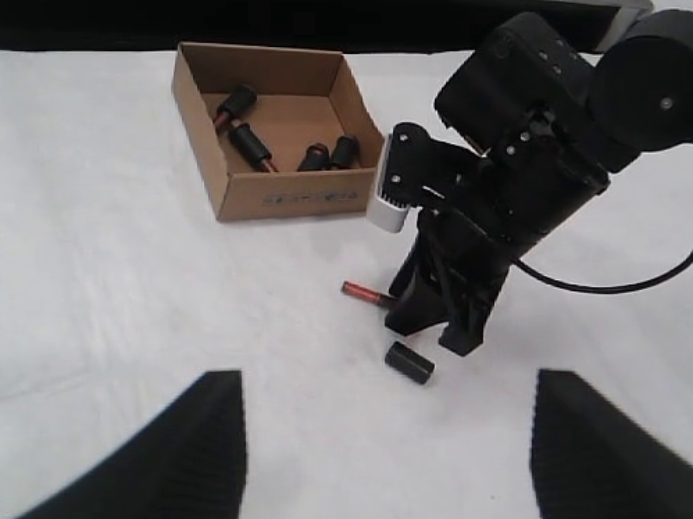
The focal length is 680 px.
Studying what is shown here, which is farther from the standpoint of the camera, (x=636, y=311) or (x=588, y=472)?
(x=636, y=311)

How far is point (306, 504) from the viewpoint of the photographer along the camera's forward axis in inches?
16.74

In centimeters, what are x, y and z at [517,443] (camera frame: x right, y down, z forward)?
(2.7, 2.9, 10.8)

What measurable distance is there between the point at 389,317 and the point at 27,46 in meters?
0.39

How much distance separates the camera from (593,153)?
36.2 centimetres

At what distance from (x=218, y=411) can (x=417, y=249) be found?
37.5 cm

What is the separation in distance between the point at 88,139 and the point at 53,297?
0.14 m

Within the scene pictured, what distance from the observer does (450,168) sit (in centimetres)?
40.5

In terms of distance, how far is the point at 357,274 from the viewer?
54.3 centimetres

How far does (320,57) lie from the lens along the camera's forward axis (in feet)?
2.01

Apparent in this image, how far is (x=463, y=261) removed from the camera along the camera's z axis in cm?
41.0

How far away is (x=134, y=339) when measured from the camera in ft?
1.49

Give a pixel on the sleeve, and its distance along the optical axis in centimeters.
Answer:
(410, 361), 49.2 centimeters

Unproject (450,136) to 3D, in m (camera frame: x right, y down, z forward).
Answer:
(0.105, -0.124, 0.685)

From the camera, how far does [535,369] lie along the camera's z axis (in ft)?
1.78

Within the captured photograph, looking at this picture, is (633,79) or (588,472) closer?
(588,472)

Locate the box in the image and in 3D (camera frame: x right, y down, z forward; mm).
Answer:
[296, 192], at (-38, -52, 526)

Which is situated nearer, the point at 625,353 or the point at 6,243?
the point at 6,243

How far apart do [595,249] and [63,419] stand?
483 millimetres
